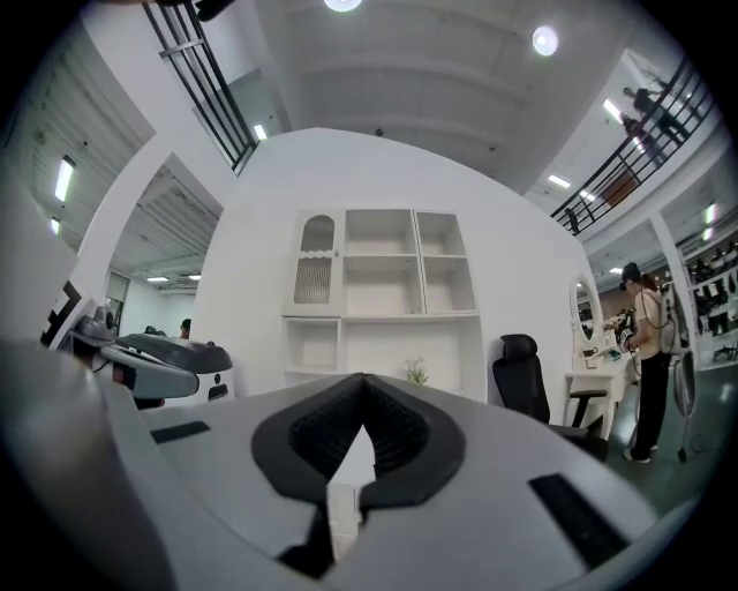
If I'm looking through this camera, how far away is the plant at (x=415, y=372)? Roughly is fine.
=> 82 centimetres.
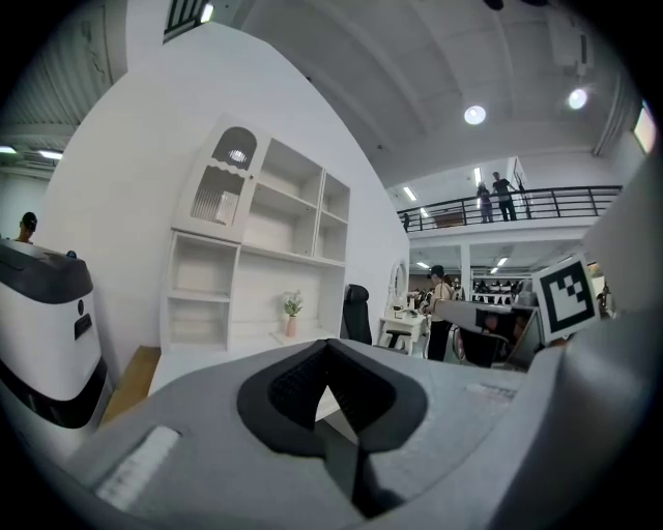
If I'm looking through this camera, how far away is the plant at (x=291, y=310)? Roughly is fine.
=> 93 centimetres.
